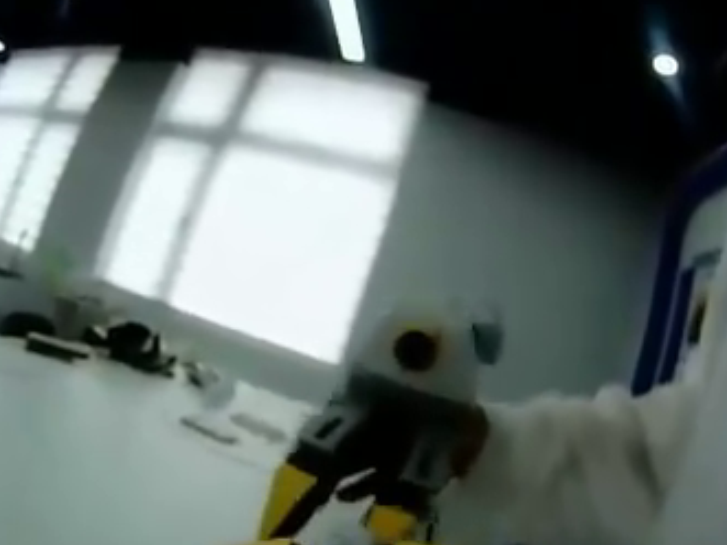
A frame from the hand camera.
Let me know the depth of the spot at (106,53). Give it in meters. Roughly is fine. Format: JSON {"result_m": 2.93}
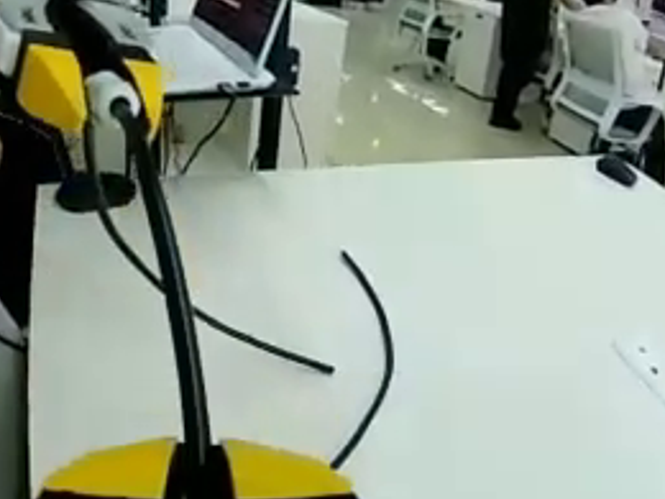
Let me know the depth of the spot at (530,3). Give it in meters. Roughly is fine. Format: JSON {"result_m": 3.10}
